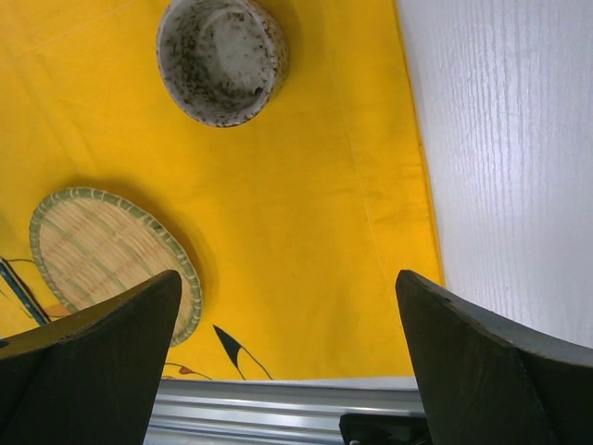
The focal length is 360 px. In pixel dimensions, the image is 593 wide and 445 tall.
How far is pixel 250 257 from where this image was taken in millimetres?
306

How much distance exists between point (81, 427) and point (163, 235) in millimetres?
225

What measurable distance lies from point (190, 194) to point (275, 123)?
0.095 meters

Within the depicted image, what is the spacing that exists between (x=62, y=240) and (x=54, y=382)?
0.324m

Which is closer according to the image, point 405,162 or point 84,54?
point 405,162

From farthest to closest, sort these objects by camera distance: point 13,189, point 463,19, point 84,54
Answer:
point 13,189 → point 84,54 → point 463,19

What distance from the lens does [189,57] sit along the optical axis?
0.228 metres

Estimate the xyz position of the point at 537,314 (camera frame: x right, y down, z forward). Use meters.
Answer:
(0.179, 0.066, 0.266)

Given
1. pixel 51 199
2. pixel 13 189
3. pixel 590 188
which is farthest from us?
pixel 13 189

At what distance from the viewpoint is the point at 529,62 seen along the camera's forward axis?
7.66 inches

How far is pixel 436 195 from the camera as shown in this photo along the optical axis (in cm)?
24.2

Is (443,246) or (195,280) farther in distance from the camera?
(195,280)

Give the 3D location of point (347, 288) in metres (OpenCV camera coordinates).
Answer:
(0.042, 0.051, 0.296)

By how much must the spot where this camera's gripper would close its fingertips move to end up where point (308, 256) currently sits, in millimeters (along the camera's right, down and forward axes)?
(13, 4, 142)

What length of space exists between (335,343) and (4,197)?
1.144ft

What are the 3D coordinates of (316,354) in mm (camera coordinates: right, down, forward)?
(19, 122, 343)

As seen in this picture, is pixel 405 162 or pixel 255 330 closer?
pixel 405 162

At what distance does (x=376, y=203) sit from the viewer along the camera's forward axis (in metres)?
0.255

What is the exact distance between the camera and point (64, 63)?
0.866ft

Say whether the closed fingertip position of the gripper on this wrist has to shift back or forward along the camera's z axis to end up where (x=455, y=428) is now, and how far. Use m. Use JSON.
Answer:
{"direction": "back", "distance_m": 0.052}

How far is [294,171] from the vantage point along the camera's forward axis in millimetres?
259

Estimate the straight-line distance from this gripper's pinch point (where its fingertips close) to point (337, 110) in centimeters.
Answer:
12.8

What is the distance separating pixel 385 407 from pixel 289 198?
236 mm

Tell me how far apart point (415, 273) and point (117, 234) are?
0.278m

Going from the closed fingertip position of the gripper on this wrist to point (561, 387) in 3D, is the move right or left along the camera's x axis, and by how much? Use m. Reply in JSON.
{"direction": "right", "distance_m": 0.047}

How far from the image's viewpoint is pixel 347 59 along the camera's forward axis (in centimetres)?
21.6

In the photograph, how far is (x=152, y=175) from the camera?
0.957 feet
